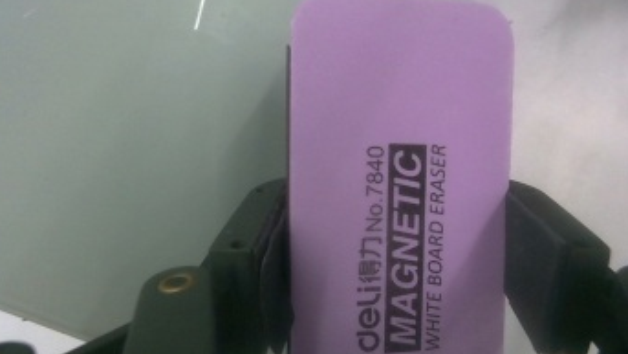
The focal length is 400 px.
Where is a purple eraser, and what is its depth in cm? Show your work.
Pixel: (403, 59)
Opposite edges: (290, 198), (502, 198)
Size in pixels = 502 - 290 = 212 px
True size ~ 4.3 cm
Distance from the camera = focal length * true size / size in pixels = 400 * 4.3 / 212 = 8.1 cm
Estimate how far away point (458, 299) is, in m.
0.081
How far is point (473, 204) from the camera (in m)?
0.081
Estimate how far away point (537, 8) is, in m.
0.304
